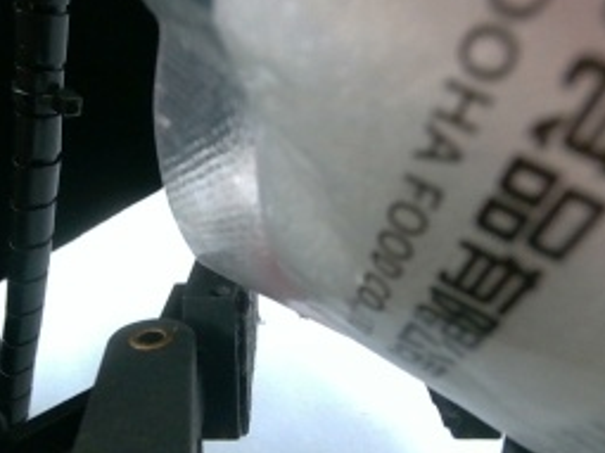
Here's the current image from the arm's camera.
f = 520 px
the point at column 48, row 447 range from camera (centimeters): 6.7
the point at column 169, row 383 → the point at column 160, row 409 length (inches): 0.2
